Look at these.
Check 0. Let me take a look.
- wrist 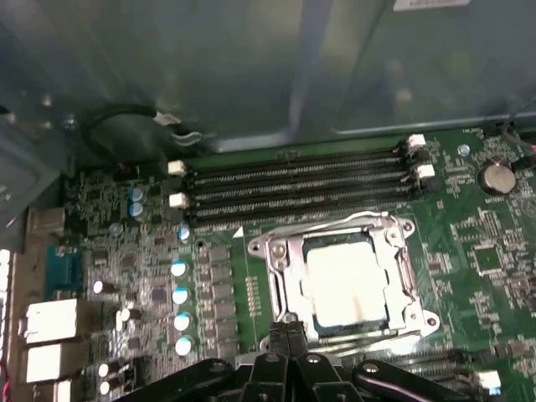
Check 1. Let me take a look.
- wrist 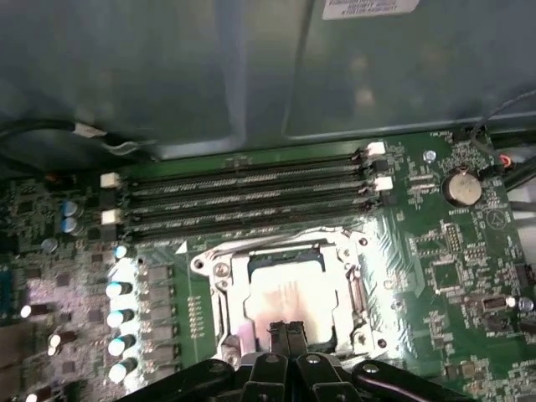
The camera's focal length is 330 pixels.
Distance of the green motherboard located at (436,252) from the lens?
193 mm
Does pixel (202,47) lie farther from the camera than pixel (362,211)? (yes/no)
No
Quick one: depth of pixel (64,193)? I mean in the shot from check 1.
191 mm
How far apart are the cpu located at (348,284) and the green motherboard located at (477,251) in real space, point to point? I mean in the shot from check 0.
87 mm
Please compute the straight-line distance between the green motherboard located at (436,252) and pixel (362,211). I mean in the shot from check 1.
50 mm
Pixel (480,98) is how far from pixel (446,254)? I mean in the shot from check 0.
95 mm
